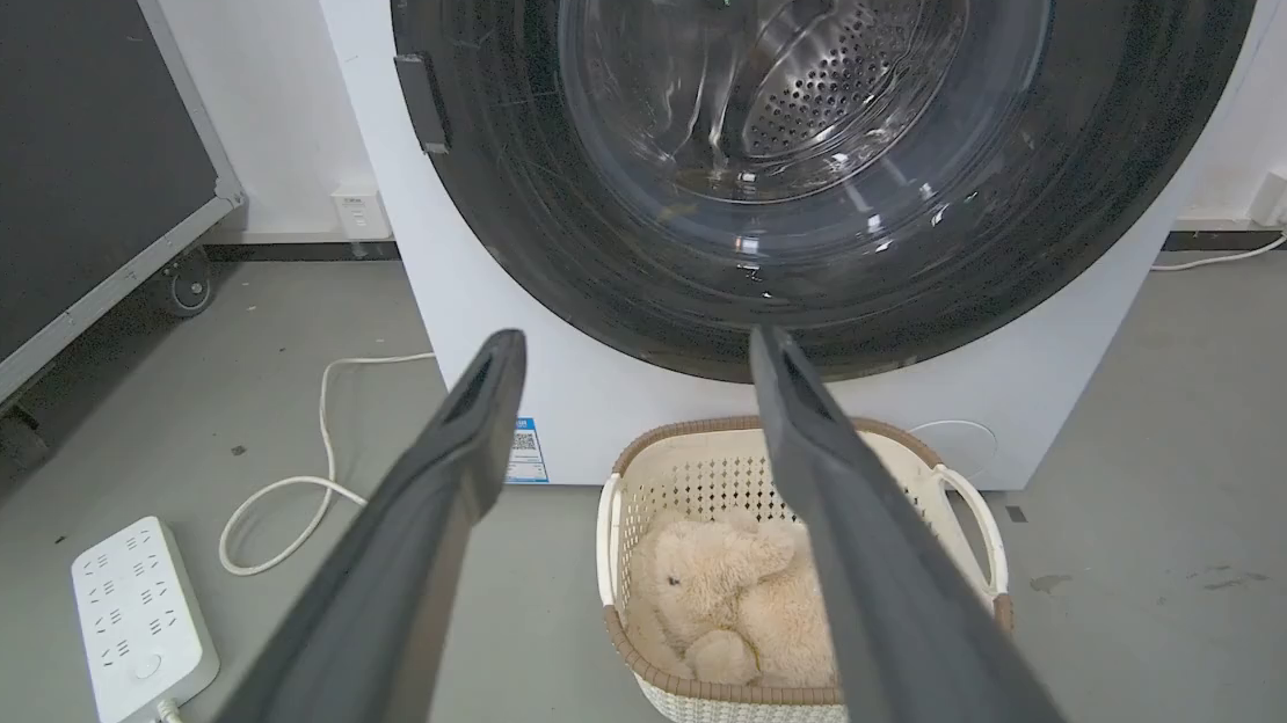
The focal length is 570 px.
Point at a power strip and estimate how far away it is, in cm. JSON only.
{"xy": [150, 649], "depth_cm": 52.1}
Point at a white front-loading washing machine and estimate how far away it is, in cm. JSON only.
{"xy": [829, 122], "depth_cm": 42.4}
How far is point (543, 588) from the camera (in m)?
0.580
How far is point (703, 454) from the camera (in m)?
0.561
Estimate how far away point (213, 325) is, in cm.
101.2
